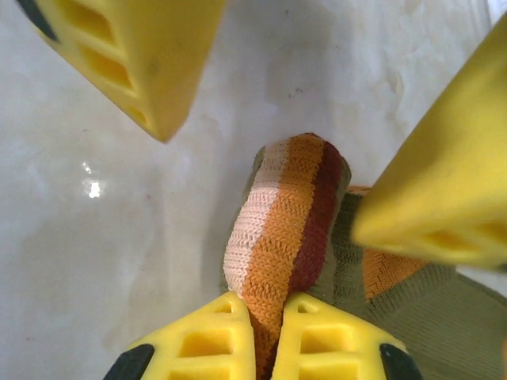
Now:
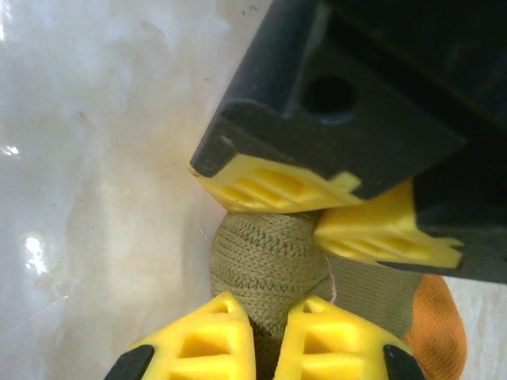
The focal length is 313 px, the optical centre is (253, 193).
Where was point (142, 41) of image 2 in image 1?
[200, 130]
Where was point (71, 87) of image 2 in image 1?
[142, 175]
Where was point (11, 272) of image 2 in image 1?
[87, 330]
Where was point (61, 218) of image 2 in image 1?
[128, 285]
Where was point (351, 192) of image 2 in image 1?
moved
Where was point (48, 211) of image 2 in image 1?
[118, 279]
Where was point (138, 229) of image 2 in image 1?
[190, 294]
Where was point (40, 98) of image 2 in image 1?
[118, 186]
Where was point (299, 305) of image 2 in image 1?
moved
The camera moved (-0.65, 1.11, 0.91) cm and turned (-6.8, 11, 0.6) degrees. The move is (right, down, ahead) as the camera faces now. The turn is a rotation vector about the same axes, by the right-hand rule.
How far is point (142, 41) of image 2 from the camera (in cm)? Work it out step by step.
Same point in image 1: (200, 130)
Lens distortion: small
With the camera's turn undone = (200, 130) rotated by (6.8, -11, -0.6) degrees = (131, 86)
Parallax in y = 86 - 41 = 45 px
Pixels from centre = 86 - 193 = -107 px
Depth = (focal length * move down - pixels from centre * move ahead) / parallax = (313 * 1.11 - (-107) * 0.91) / 45 = (347.43 - (-97.37)) / 45 = 444.8 / 45 = 9.9 cm
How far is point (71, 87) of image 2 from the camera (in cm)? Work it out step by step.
Same point in image 1: (142, 175)
Lens distortion: small
With the camera's turn undone = (142, 175) rotated by (6.8, -11, -0.6) degrees = (66, 135)
Parallax in y = 135 - 87 = 48 px
Pixels from centre = 135 - 193 = -58 px
Depth = (focal length * move down - pixels from centre * move ahead) / parallax = (313 * 1.11 - (-58) * 0.91) / 48 = (347.43 - (-52.78)) / 48 = 400.21 / 48 = 8.3 cm
